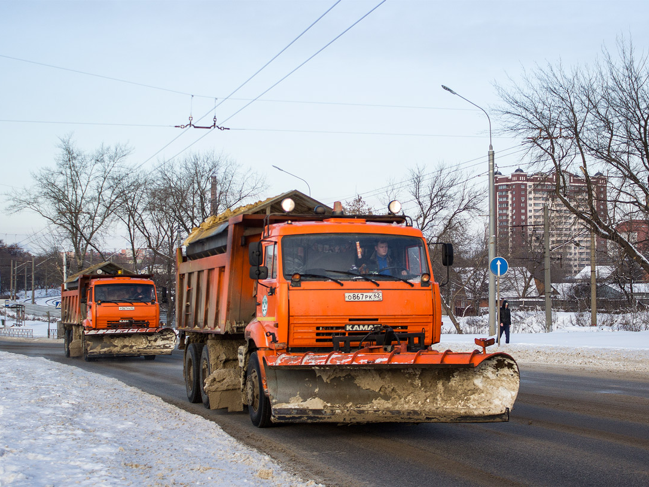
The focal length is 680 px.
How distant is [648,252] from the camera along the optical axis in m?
30.0

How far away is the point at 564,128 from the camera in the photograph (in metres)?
28.6

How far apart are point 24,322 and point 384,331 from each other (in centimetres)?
7627

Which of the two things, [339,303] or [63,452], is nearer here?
[63,452]

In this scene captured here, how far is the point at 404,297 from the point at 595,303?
30.1 meters

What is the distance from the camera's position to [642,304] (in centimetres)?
3449

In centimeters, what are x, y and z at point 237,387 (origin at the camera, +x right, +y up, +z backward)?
(-130, -217, -1020)

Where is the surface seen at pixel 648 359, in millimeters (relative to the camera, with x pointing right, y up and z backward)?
(8762, -3151, -18271)

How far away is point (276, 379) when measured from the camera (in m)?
7.35

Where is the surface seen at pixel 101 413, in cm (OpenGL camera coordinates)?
(-295, -225, -901)

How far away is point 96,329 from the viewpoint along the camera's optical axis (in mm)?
22876

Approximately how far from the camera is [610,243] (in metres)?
38.2

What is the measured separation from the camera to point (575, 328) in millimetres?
36178

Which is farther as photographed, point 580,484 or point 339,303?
point 339,303

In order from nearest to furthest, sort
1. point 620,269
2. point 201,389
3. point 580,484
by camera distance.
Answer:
point 580,484, point 201,389, point 620,269

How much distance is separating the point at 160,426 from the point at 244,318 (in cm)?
213

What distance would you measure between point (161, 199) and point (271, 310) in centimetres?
4001

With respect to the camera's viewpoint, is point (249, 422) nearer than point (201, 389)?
Yes

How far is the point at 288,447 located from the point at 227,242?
3713mm

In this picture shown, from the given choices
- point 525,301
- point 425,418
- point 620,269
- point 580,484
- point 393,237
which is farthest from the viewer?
point 525,301

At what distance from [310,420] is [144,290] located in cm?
1765

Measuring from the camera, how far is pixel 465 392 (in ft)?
23.3

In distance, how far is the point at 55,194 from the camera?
53467mm
